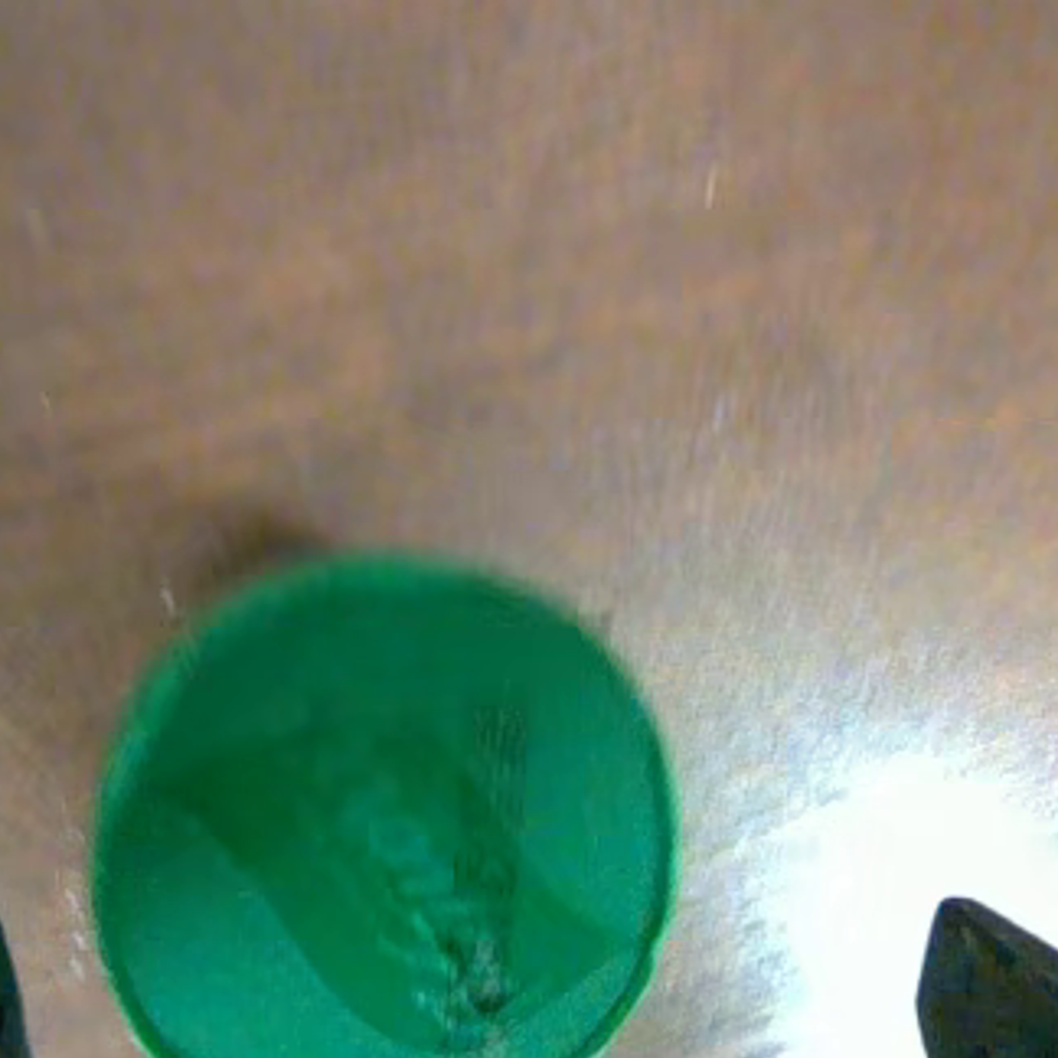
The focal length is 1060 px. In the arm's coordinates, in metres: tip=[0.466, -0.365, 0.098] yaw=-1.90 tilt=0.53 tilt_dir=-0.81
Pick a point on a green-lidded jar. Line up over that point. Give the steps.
Green-lidded jar: at (383, 870)
Where the gripper would land: (407, 887)
Offset right in the picture ≈ -0.003 m
Offset up in the picture ≈ 0.002 m
Picture right, in the arm's axes = (cos(yaw), sin(yaw)) = (cos(-1.90), sin(-1.90)) = (-0.323, -0.946)
Picture up, in the arm's axes = (-sin(yaw), cos(yaw)) = (0.946, -0.323)
Move = offset right × picture right + offset up × picture up = -0.003 × (-0.323, -0.946) + 0.002 × (0.946, -0.323) = (0.003, 0.002) m
New position = tip + move = (0.466, -0.365) + (0.003, 0.002) = (0.469, -0.363) m
Distance to move = √(0.003² + 0.002²) = 0.004 m
Lined up to begin with (within 0.02 m)? 0.004 < 0.02, so yes
